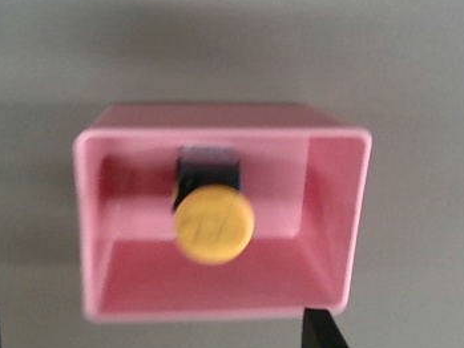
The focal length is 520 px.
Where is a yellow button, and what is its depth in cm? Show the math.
Location: (214, 218)
Edges: (174, 224), (253, 224)
Size in pixels = 253 - 174 = 79 px
True size: about 3.8 cm
Depth = focal length * true size / size in pixels = 520 * 3.8 / 79 = 25.0 cm
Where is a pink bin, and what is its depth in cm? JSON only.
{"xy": [302, 161], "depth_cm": 32.9}
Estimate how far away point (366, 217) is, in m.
0.35
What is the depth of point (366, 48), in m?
0.31
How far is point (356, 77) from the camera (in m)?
0.32
